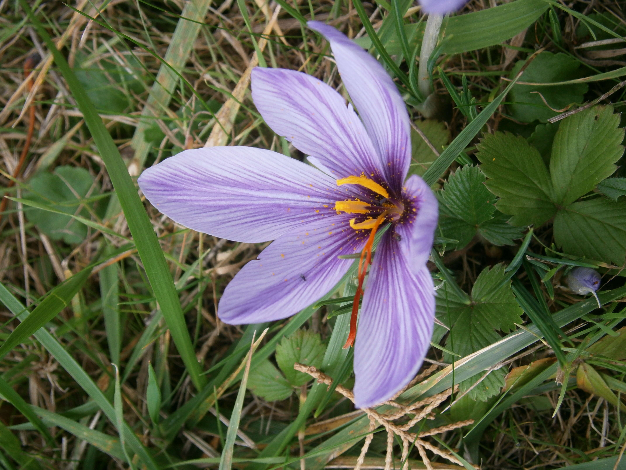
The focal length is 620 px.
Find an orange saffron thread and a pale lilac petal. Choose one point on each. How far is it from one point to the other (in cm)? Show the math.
Orange saffron thread: at (362, 279), depth ≈ 10.0 cm
Pale lilac petal: at (239, 192), depth ≈ 10.7 cm
Gap in the image plane ≈ 2.5 cm
Depth gap = 10.7 - 10.0 = 0.7 cm
Total distance = √(gap in the image plane² + depth gap²) = √(2.5² + 0.7²) = 2.6 cm
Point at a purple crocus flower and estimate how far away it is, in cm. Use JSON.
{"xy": [320, 212], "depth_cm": 11.0}
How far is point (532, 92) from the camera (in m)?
0.125
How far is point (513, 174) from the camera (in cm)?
11.6
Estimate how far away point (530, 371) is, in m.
0.125
